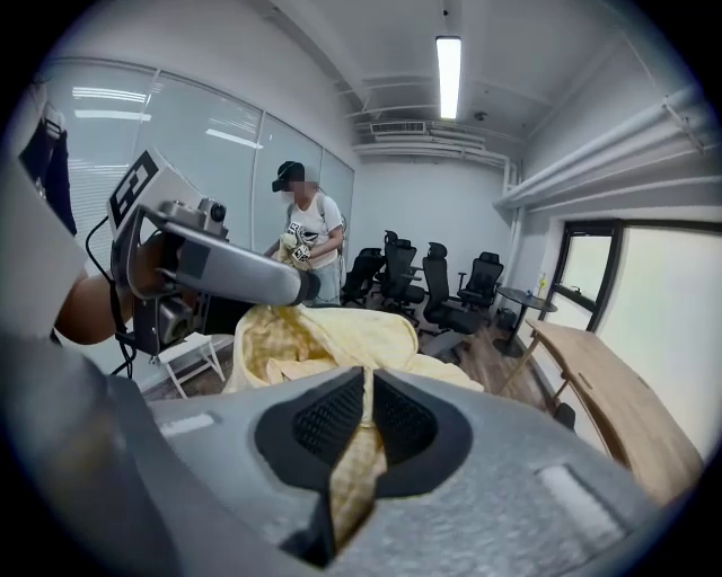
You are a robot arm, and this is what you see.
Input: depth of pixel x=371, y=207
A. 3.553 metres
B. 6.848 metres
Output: A
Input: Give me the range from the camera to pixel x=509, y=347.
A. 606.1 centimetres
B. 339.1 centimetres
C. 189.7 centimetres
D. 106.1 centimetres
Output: C
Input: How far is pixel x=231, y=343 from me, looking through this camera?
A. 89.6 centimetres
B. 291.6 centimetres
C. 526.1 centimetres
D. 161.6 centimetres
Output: D
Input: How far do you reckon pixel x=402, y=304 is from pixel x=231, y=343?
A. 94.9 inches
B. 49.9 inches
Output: A
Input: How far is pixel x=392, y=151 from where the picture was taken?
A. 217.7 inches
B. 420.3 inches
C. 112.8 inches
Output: C
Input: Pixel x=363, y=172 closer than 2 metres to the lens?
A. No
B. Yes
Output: A
